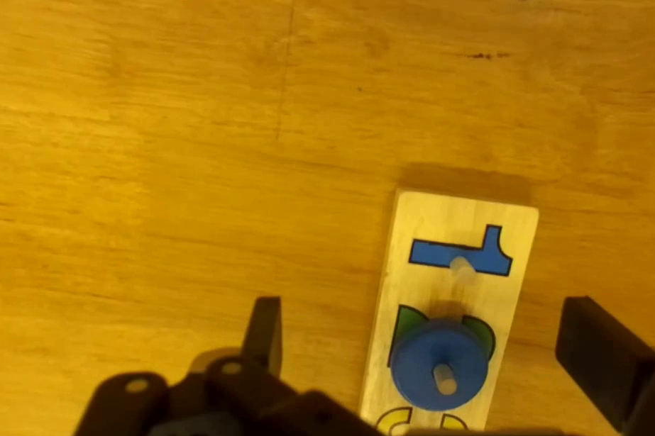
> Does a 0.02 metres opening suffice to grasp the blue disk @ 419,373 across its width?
No
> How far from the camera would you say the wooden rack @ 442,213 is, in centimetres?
20 centimetres
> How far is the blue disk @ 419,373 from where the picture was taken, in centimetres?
21 centimetres
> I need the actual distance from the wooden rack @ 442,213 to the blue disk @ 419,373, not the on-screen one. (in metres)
0.07 metres
